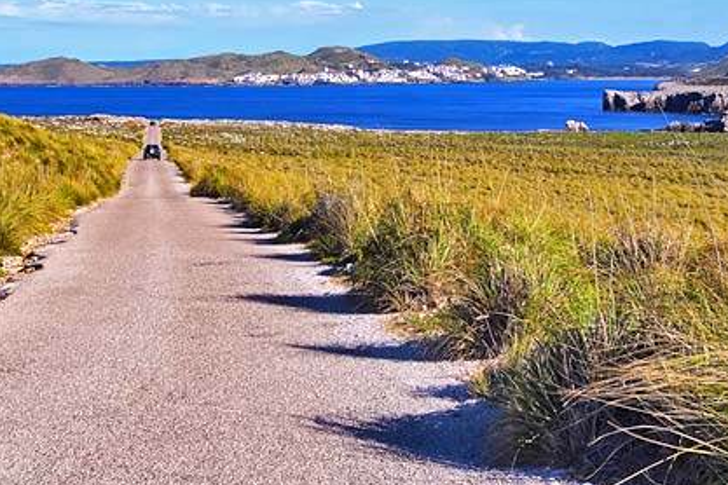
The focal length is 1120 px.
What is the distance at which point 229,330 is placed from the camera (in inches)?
413

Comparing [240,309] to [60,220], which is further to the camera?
[60,220]

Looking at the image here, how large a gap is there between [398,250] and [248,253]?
16.8ft

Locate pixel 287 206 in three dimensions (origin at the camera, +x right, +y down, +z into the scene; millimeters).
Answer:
(-1500, -699, 21853)

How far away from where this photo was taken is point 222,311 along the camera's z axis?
11561 mm

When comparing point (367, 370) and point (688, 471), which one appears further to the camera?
point (367, 370)

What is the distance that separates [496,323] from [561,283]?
0.75 meters

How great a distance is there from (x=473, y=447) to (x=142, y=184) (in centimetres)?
3501

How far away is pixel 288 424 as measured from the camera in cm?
713

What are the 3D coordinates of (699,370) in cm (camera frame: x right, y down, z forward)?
(152, 58, 515)

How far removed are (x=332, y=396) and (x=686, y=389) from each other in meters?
3.31

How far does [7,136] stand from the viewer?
3681cm

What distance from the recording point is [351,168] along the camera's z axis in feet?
147

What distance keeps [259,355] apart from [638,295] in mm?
3484

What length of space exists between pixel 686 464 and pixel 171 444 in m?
2.95

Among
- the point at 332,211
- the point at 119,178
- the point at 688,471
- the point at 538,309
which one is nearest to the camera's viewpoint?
the point at 688,471

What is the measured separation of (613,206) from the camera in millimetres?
30476

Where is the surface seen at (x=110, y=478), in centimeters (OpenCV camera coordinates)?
(-134, 125, 598)

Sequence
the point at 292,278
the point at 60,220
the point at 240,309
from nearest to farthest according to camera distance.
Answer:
1. the point at 240,309
2. the point at 292,278
3. the point at 60,220

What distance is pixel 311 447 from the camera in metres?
6.61

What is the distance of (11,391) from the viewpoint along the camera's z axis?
797 centimetres

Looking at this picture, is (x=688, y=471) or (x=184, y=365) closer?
(x=688, y=471)

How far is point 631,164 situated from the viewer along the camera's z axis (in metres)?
59.0
